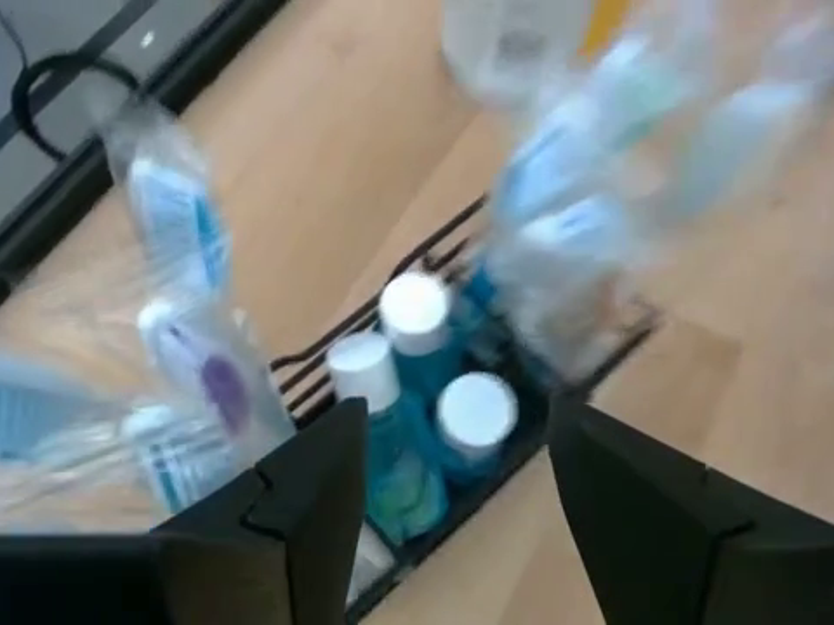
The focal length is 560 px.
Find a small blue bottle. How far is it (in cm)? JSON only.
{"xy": [412, 306], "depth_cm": 18.2}
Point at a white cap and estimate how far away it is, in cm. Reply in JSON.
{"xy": [358, 356], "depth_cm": 19.0}
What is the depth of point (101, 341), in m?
0.292
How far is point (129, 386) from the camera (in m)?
0.282
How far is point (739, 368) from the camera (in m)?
0.274
